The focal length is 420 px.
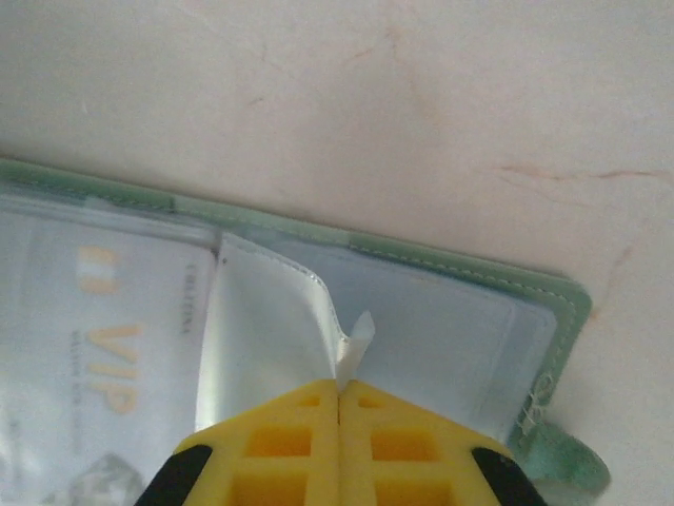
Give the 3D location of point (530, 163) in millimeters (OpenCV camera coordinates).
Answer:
(44, -20, 92)

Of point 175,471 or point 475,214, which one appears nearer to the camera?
point 175,471

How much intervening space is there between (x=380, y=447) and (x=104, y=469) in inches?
3.55

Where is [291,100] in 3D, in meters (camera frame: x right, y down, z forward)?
(-0.010, -0.034, 0.093)

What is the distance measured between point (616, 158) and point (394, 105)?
0.050m

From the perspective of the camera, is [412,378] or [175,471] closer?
[175,471]

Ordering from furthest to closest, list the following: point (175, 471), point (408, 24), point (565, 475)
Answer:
point (565, 475), point (408, 24), point (175, 471)

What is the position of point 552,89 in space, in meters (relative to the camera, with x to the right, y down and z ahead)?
(0.046, -0.035, 0.088)

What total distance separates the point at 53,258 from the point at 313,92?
76 millimetres

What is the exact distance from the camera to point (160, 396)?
0.110 meters

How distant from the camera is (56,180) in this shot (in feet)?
0.339

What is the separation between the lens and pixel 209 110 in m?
0.095

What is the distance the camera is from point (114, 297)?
104mm

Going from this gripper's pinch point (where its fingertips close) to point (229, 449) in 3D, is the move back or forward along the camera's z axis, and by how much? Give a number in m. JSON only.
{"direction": "back", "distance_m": 0.031}

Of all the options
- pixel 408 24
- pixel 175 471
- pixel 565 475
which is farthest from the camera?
pixel 565 475

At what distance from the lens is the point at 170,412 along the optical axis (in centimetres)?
11.1

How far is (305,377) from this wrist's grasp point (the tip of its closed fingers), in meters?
0.011

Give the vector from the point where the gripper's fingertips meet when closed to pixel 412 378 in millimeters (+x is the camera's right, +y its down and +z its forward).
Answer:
(19, 0, 15)

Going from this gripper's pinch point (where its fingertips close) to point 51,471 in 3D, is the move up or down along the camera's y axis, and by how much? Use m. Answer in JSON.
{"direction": "down", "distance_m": 0.029}

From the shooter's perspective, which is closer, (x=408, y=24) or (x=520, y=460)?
(x=408, y=24)

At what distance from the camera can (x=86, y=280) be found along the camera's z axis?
0.103 m

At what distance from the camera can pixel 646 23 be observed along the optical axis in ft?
0.271

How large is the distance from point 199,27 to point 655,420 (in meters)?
0.150

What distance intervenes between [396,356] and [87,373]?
0.082 metres

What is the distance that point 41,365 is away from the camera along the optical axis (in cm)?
10.9

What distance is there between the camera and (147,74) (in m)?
0.094

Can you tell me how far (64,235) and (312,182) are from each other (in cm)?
6.2
